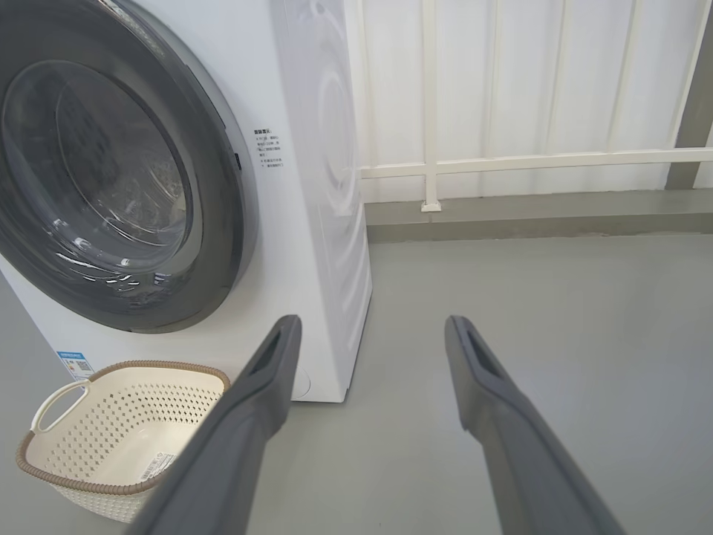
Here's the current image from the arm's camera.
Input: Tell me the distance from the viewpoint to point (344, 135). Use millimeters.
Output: 655 mm
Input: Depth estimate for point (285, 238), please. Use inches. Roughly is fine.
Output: 19 in
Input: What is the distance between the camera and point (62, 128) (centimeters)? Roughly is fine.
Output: 54 cm
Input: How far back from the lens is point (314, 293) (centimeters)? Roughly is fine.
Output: 52 cm
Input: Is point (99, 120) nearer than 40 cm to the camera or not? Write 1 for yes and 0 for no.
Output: 0
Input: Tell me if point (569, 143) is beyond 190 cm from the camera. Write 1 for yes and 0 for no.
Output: 0
